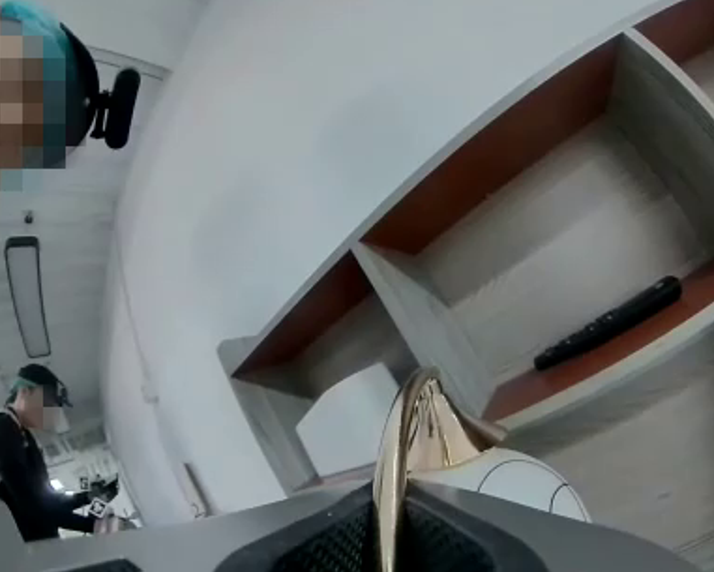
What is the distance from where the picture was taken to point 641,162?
0.22m

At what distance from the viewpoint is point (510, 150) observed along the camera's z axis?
25.6cm

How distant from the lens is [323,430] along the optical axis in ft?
1.13

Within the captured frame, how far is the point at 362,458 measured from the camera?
30.5 cm

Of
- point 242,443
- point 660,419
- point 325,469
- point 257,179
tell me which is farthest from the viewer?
point 242,443

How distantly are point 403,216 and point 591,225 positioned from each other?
0.694 ft

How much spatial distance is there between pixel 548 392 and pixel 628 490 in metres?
0.23

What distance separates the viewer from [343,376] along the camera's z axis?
1.525 ft

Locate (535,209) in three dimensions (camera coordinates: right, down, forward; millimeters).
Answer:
(204, -98, 293)

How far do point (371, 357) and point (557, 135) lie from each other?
38.7 centimetres

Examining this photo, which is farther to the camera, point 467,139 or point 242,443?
point 242,443

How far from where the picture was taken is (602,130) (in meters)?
0.24

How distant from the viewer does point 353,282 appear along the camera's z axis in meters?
0.37

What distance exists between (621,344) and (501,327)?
0.497ft

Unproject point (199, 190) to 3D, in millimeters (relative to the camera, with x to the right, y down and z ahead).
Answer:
(-460, -286, 796)

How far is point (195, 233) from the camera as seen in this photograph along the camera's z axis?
0.80m

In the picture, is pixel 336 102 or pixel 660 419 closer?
pixel 660 419

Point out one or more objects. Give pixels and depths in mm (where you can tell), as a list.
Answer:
- black remote (611,327): 189 mm
- stem (386,492)
- shade (538,488)
